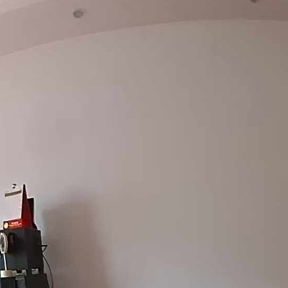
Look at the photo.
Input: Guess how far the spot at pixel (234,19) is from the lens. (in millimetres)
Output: 2019 millimetres
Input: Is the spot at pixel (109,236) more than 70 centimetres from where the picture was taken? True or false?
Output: true
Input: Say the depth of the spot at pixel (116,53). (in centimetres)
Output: 198.1 centimetres
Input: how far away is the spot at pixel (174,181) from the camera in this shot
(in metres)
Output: 1.652 metres
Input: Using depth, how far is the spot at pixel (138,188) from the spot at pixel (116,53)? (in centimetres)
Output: 88.5 centimetres
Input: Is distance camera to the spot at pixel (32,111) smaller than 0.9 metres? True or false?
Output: false
